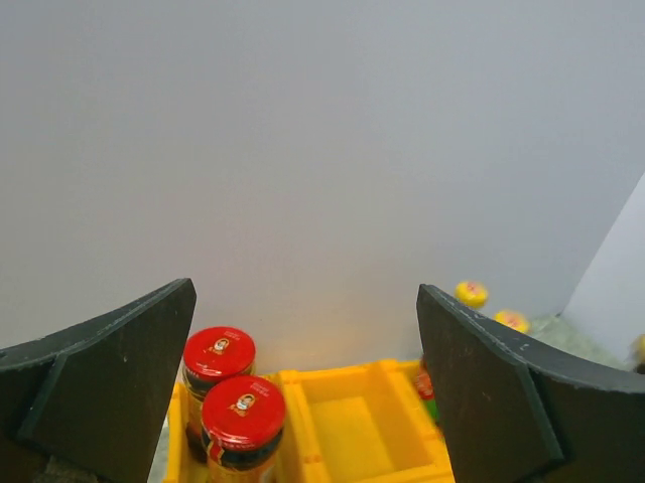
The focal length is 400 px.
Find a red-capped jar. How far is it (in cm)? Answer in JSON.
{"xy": [243, 410], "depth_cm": 30.8}
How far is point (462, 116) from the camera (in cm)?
41.3
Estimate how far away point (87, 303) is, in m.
0.347
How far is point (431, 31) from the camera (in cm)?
34.7
